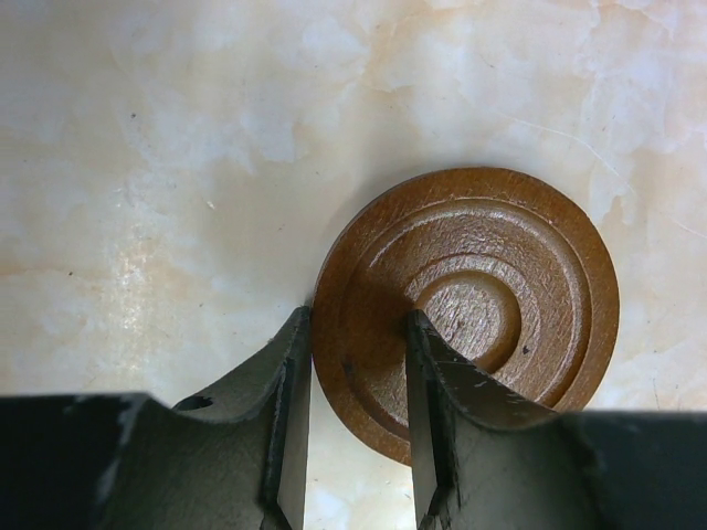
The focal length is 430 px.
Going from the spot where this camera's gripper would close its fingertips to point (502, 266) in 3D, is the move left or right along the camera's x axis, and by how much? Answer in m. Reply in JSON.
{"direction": "right", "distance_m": 0.047}

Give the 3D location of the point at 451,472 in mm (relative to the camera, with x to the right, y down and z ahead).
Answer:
(15, 34, 71)

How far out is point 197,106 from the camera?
0.14 metres

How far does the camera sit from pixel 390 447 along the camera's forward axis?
157 mm

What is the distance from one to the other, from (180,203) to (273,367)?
76 millimetres

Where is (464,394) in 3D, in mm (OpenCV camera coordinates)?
(19, 23, 78)

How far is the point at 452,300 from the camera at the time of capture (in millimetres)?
148

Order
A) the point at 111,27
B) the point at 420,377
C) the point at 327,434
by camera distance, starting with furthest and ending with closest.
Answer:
the point at 327,434 → the point at 111,27 → the point at 420,377

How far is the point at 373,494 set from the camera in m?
0.17

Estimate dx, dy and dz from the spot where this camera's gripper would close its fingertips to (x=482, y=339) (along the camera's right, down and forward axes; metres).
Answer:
(0.042, 0.007, 0.002)

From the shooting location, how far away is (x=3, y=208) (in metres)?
0.14

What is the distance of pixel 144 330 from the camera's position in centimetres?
14.9

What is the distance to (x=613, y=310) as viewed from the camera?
0.15 metres

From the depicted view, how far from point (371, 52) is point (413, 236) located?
6.1cm

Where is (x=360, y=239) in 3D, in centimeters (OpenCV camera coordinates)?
(0.0, -0.9, 14.1)

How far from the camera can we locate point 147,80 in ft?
0.44

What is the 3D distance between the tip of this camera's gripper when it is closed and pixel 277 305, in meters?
0.03

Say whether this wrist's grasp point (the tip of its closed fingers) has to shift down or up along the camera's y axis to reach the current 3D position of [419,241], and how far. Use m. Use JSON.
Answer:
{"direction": "up", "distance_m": 0.027}

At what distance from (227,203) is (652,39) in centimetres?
15.5

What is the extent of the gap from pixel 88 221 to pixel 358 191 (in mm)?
90

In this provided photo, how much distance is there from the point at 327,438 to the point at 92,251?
0.11 meters

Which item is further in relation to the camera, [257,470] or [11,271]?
[11,271]

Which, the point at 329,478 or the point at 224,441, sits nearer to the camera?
the point at 224,441

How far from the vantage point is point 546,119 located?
14.8 centimetres

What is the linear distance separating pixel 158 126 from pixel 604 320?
0.541 ft

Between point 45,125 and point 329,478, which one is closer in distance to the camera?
point 45,125

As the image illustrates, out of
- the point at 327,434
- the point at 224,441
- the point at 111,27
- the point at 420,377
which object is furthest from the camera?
the point at 327,434
